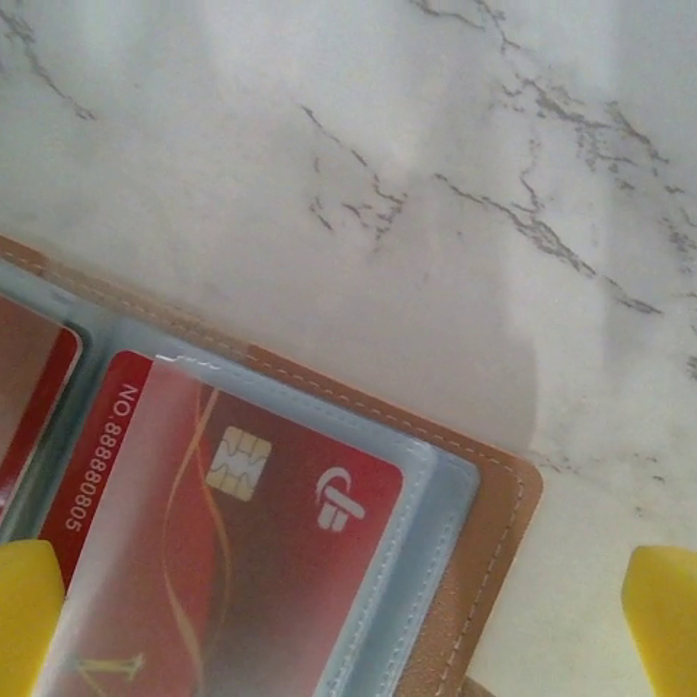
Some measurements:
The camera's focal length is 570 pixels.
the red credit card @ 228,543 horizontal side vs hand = left
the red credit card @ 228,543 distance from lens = 0.096m
